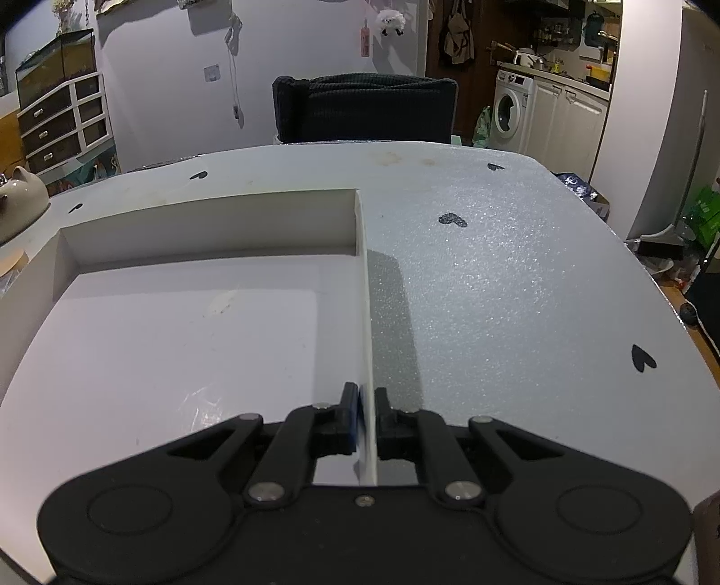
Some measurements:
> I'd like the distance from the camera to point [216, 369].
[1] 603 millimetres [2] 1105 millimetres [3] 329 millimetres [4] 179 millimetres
[4] 179 millimetres
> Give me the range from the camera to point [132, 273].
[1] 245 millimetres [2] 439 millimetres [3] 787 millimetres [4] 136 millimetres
[1] 245 millimetres
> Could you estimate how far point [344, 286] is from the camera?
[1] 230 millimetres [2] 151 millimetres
[1] 230 millimetres
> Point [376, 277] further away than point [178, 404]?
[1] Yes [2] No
[1] Yes
